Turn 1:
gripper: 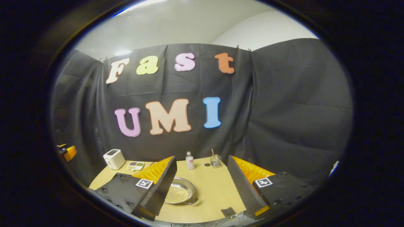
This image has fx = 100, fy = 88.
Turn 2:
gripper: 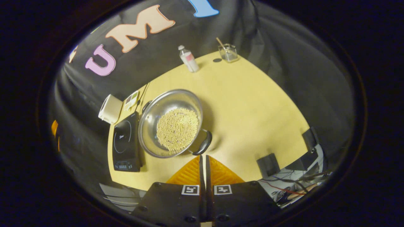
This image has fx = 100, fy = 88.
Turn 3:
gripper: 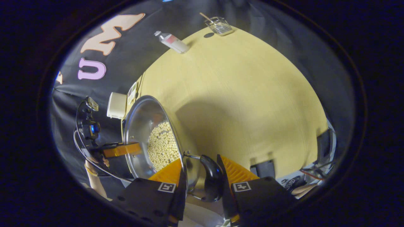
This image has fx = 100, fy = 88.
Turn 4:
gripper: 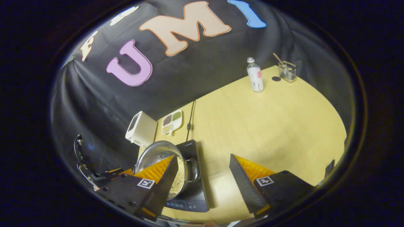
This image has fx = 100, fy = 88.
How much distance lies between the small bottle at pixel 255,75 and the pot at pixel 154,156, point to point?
About 55 centimeters apart.
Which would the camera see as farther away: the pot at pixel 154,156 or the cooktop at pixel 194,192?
The pot sits farther back.
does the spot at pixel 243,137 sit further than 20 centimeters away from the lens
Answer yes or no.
Yes.
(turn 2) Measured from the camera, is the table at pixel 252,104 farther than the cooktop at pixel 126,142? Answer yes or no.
No.
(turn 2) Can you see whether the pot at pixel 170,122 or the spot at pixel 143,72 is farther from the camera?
The spot at pixel 143,72 is further.
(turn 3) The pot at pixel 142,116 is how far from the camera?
Approximately 23 centimeters.
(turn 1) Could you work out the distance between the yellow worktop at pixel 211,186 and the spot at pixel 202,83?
Somewhere around 91 centimeters.
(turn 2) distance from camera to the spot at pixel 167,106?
I'd say 39 centimeters.
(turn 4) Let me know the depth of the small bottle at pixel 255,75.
About 35 centimeters from the camera.
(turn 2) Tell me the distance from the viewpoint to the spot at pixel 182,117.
It's roughly 36 centimeters from the lens.
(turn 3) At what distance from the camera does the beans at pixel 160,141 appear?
Its depth is about 23 centimeters.
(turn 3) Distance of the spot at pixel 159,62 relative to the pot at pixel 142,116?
Around 45 centimeters, point to point.
